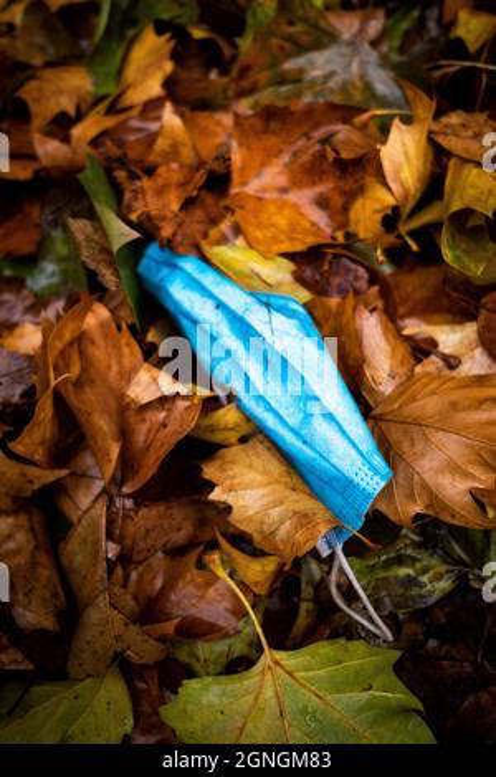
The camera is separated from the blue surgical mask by 52.9 cm.
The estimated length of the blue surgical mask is 17.1 cm.
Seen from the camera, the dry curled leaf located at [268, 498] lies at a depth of 51.2 cm.
